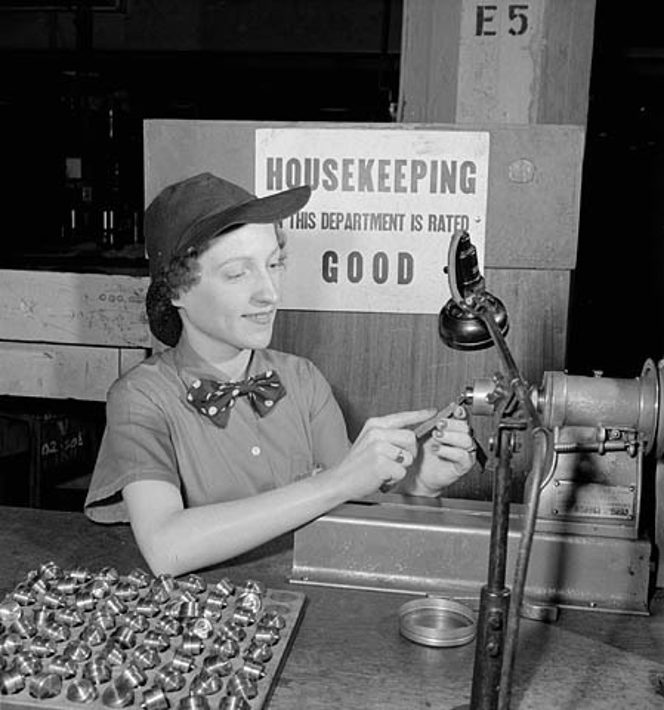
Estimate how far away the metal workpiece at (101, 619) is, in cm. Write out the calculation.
Endpoints: (90, 620), (115, 620)
Actual span ≈ 3.3 cm
Span in pixels = 115 − 90 = 25 px
Focal length ≈ 990 px
Depth = focal length × actual span / span in pixels = 990 × 3.3 / 25 = 130.7 cm
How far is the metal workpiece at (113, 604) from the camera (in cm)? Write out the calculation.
Endpoints: (102, 606), (127, 606)
Actual span ≈ 3.4 cm
Span in pixels = 127 − 102 = 25 px
Depth = focal length × actual span / span in pixels = 990 × 3.4 / 25 = 134.6 cm
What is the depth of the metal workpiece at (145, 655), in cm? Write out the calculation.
Endpoints: (132, 658), (160, 658)
Actual span ≈ 3.6 cm
Span in pixels = 160 − 132 = 28 px
Depth = focal length × actual span / span in pixels = 990 × 3.6 / 28 = 127.3 cm
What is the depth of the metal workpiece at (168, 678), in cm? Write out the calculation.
Endpoints: (154, 679), (185, 679)
Actual span ≈ 3.9 cm
Span in pixels = 185 − 154 = 31 px
Depth = focal length × actual span / span in pixels = 990 × 3.9 / 31 = 124.5 cm
